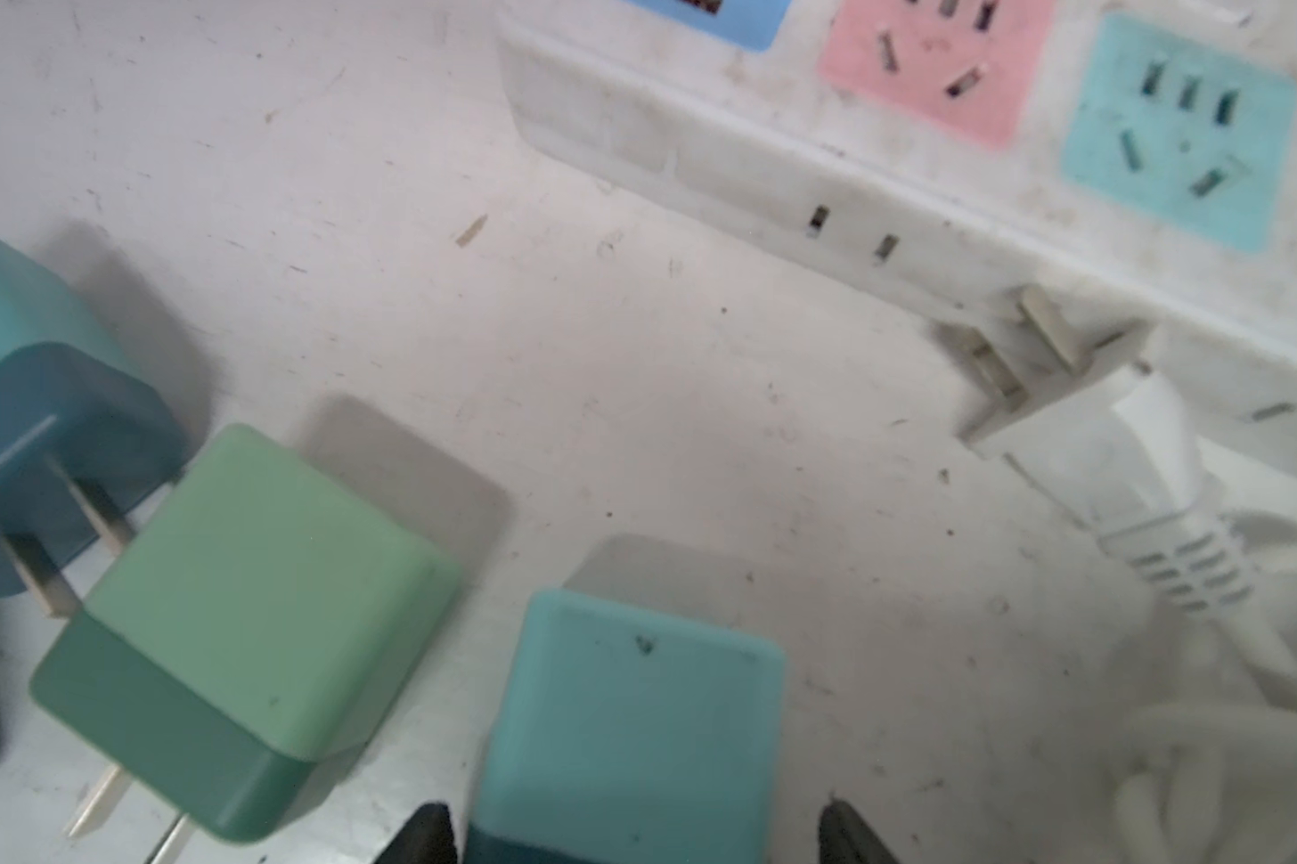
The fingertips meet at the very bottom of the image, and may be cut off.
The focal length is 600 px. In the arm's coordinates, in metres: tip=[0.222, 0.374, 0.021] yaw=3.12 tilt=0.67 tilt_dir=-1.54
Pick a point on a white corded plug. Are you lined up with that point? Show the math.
White corded plug: at (1080, 428)
Spot straight below the gripper: (629, 832)
Error right in the image ~ 0.075 m
Error up in the image ~ 0.059 m
Image right, in the arm's axes = (cos(yaw), sin(yaw)) = (cos(3.12), sin(3.12)) = (-1.000, 0.022)
Image up, in the arm's axes = (-sin(yaw), cos(yaw)) = (-0.022, -1.000)
Move = error right * image right + error up * image up = 0.075 * (-1.000, 0.022) + 0.059 * (-0.022, -1.000) = (-0.076, -0.057) m
Goal = tip + move = (0.222, 0.374) + (-0.076, -0.057) = (0.146, 0.317) m
Distance to move = sqrt((-0.076)**2 + (-0.057)**2) = 0.095 m
Lined up (within 0.02 m)? 0.095 >= 0.02, so no
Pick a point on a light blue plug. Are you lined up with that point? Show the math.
Light blue plug: at (631, 733)
Spot straight below the gripper: (629, 832)
Error right in the image ~ 0.002 m
Error up in the image ~ 0.017 m
Image right, in the arm's axes = (cos(yaw), sin(yaw)) = (cos(3.12), sin(3.12)) = (-1.000, 0.022)
Image up, in the arm's axes = (-sin(yaw), cos(yaw)) = (-0.022, -1.000)
Move = error right * image right + error up * image up = 0.002 * (-1.000, 0.022) + 0.017 * (-0.022, -1.000) = (-0.002, -0.017) m
Goal = tip + move = (0.222, 0.374) + (-0.002, -0.017) = (0.220, 0.357) m
Distance to move = sqrt((-0.002)**2 + (-0.017)**2) = 0.017 m
Lined up (within 0.02 m)? 0.017 < 0.02, so yes
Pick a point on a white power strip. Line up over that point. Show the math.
White power strip: at (987, 176)
Spot straight below the gripper: (629, 832)
Error right in the image ~ 0.059 m
Error up in the image ~ 0.095 m
Image right, in the arm's axes = (cos(yaw), sin(yaw)) = (cos(3.12), sin(3.12)) = (-1.000, 0.022)
Image up, in the arm's axes = (-sin(yaw), cos(yaw)) = (-0.022, -1.000)
Move = error right * image right + error up * image up = 0.059 * (-1.000, 0.022) + 0.095 * (-0.022, -1.000) = (-0.061, -0.094) m
Goal = tip + move = (0.222, 0.374) + (-0.061, -0.094) = (0.161, 0.280) m
Distance to move = sqrt((-0.061)**2 + (-0.094)**2) = 0.112 m
Lined up to begin with (within 0.02 m)? 0.112 >= 0.02, so no
